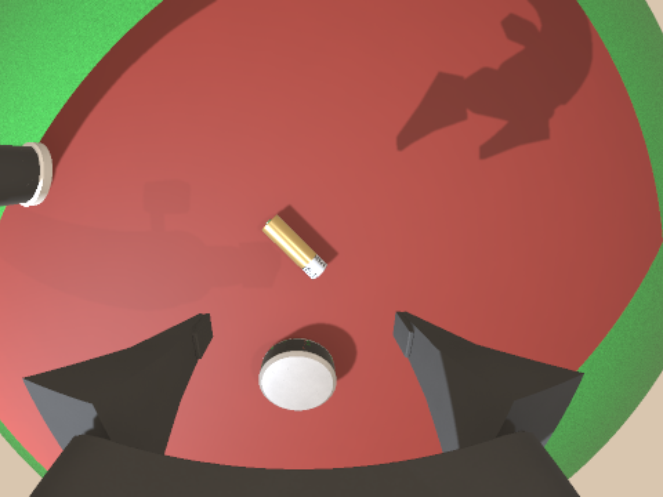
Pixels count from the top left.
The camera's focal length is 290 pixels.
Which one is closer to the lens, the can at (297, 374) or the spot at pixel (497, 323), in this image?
the can at (297, 374)
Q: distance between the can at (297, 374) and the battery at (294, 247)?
about 0.134 m
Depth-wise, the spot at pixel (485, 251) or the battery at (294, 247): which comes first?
the battery at (294, 247)
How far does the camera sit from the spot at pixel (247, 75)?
about 0.250 m
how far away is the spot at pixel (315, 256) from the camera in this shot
about 0.278 m
